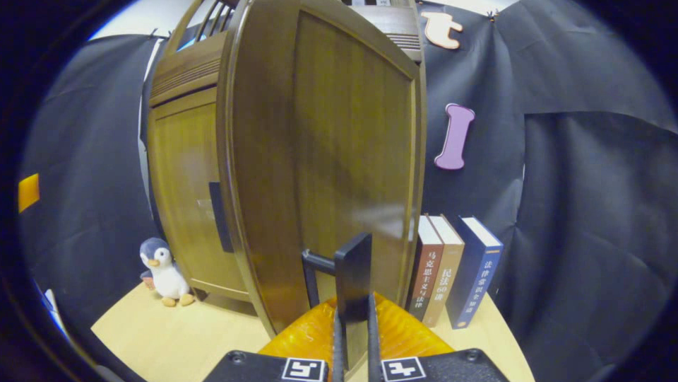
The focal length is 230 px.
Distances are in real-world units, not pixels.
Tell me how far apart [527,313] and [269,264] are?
22.57 inches

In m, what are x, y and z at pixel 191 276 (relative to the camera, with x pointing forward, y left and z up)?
(0.214, 0.183, -0.112)

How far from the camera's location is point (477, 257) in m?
0.16

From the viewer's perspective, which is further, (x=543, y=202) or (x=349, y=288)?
(x=543, y=202)

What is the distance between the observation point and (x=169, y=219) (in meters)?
0.20

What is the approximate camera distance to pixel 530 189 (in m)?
0.35

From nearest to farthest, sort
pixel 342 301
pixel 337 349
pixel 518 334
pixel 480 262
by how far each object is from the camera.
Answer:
1. pixel 337 349
2. pixel 342 301
3. pixel 480 262
4. pixel 518 334

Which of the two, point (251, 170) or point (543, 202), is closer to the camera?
point (251, 170)

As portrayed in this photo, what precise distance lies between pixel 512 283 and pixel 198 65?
2.291ft

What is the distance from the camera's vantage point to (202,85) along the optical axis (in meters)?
0.16

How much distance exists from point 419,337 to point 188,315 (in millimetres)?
298

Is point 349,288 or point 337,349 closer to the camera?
point 337,349

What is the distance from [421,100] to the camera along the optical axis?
0.14m

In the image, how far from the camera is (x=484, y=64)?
322 millimetres

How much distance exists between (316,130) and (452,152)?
1.217 ft

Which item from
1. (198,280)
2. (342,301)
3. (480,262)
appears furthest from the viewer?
(198,280)

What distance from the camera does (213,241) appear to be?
18.8cm

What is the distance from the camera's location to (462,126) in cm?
36.8

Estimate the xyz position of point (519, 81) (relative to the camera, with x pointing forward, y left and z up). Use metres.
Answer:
(0.308, -0.369, 0.276)

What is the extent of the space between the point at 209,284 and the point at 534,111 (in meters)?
0.63

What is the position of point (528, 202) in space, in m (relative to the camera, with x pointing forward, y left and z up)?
(0.354, -0.398, -0.018)

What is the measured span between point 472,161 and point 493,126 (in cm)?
9.7

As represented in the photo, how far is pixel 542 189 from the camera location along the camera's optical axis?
31.9 cm
